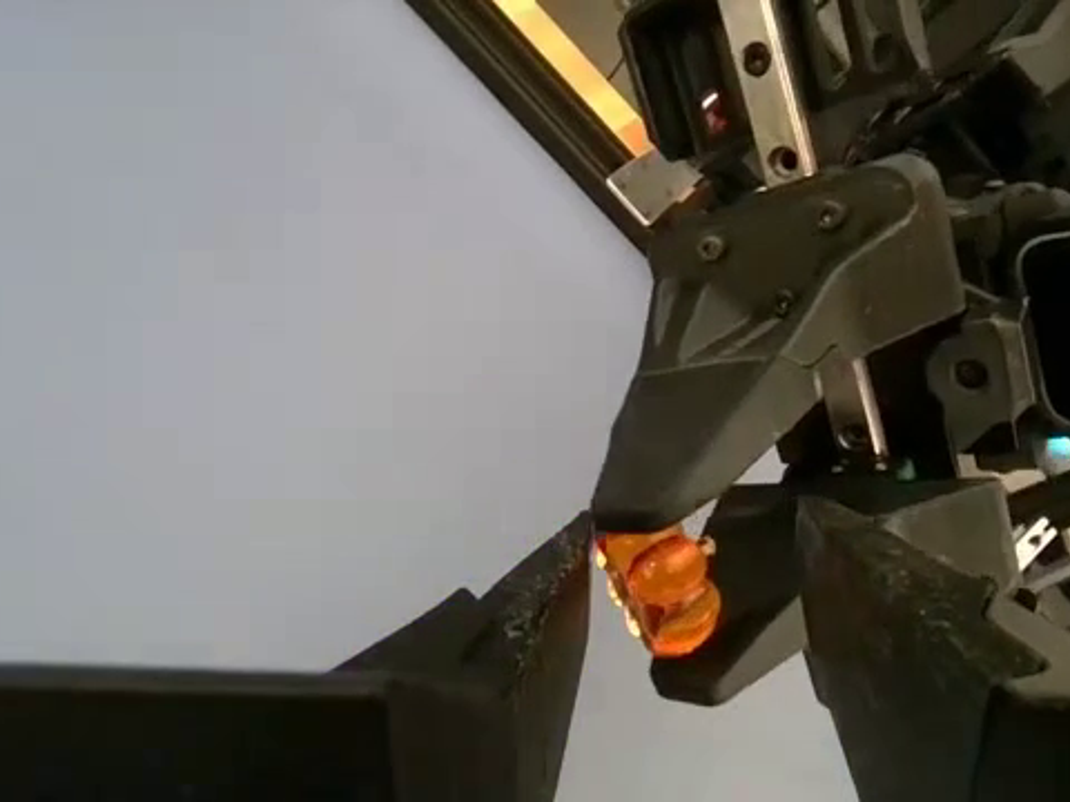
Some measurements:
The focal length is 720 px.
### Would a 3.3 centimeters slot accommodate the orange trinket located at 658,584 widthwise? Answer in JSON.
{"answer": true}

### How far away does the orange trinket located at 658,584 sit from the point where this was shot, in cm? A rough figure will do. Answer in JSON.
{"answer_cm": 10}

